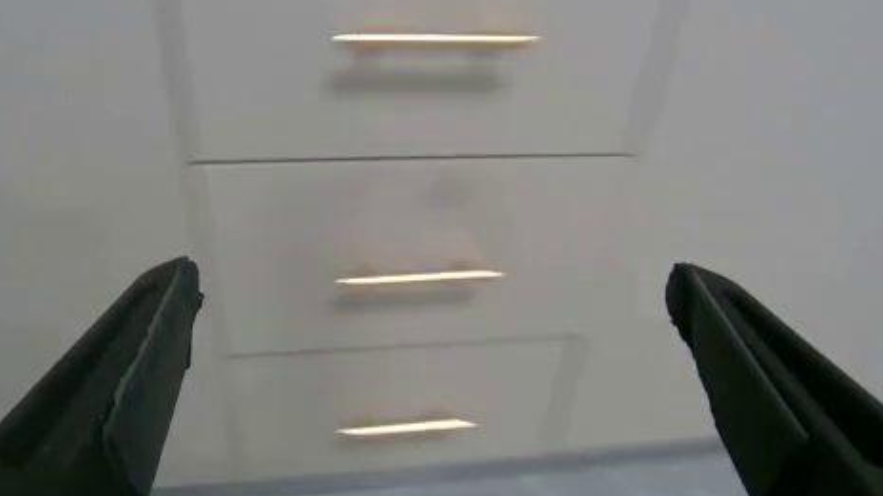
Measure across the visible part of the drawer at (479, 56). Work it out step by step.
True size ≈ 39.2 cm
Opposite edges: (189, 56), (643, 56)
Size in pixels = 643 − 189 = 454 px
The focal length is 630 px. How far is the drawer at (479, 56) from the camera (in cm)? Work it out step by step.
Depth = focal length × true size ÷ size in pixels = 630 × 39.2 ÷ 454 = 54.4 cm
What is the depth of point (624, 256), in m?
0.70
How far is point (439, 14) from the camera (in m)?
0.51
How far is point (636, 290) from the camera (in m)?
0.74
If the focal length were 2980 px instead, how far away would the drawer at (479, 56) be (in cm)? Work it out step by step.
Depth = focal length × true size ÷ size in pixels = 2980 × 39.2 ÷ 454 = 257.3 cm
